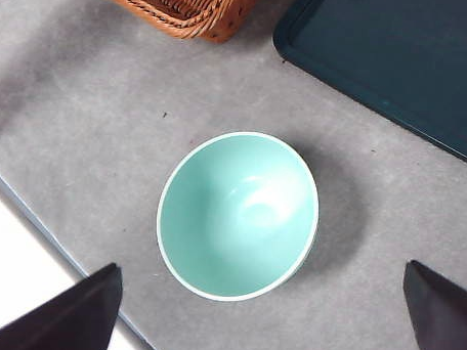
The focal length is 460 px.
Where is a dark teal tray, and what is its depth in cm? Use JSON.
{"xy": [452, 35], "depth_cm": 36.5}
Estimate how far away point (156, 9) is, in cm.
39.7
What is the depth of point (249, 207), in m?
0.374
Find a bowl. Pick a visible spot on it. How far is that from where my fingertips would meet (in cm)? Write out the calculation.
Where the fingertips would meet: pixel (266, 277), depth ≈ 12.3 cm
Bowl: pixel (238, 213), depth ≈ 37.4 cm
Forward = object depth - fingertip depth = 37.4 - 12.3 = 25.1 cm
Right of the fingertips ≈ -2.1 cm
Down from the fingertips ≈ 0.9 cm
Distance = √(forward² + right² + down²) = √(25.1² + (-2.1)² + 0.9²) = 25.2 cm
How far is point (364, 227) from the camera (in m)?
0.342
